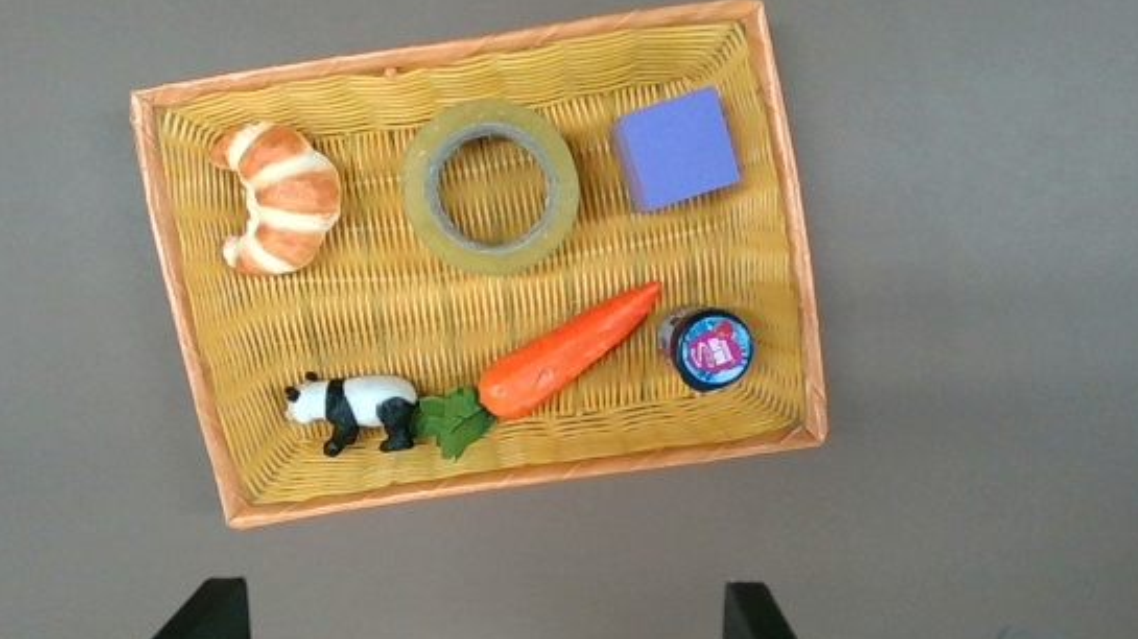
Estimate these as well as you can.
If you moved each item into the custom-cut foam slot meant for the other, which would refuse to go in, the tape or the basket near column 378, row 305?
the basket
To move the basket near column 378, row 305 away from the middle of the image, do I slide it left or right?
left
